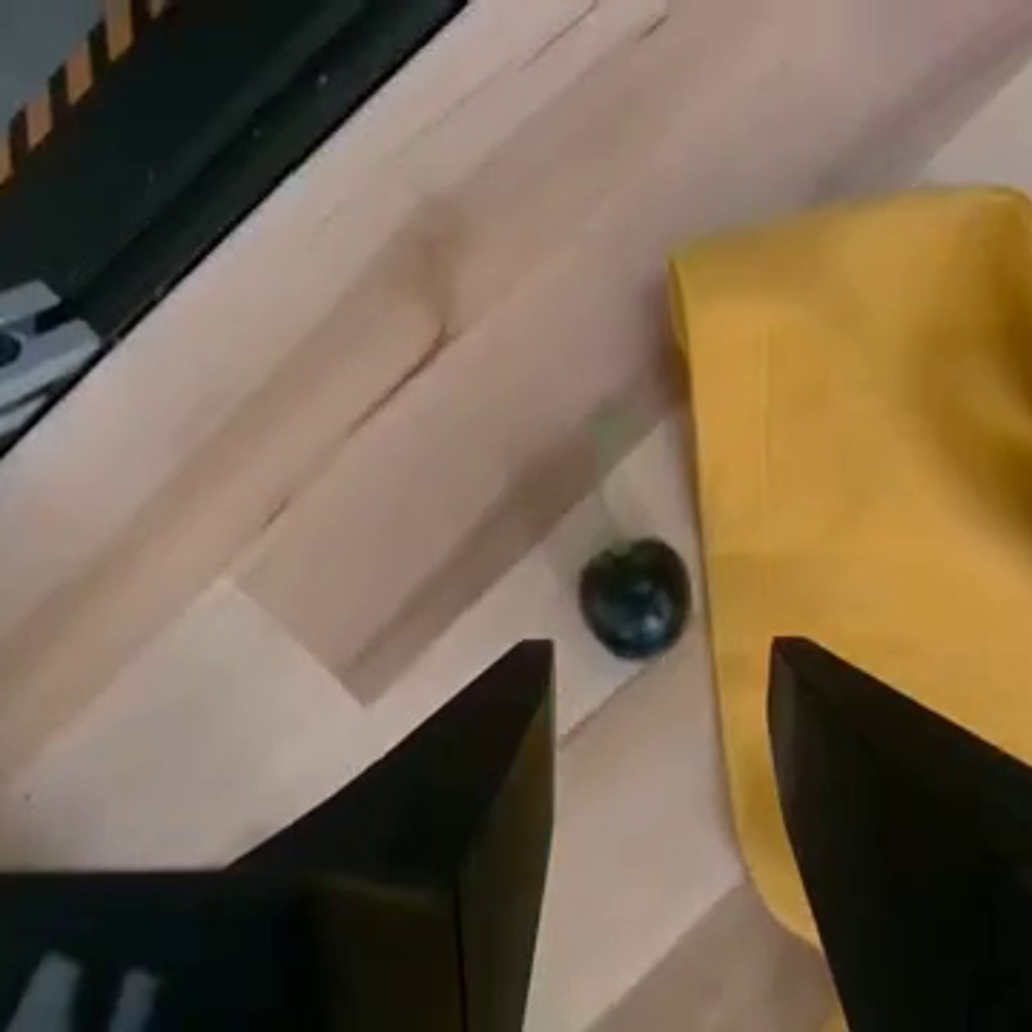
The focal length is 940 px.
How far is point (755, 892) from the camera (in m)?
0.21
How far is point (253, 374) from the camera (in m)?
0.20
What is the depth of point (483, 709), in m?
0.09
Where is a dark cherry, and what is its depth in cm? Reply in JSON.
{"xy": [634, 577], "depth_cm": 19.3}
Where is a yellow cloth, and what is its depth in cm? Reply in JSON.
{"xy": [958, 517], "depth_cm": 19.0}
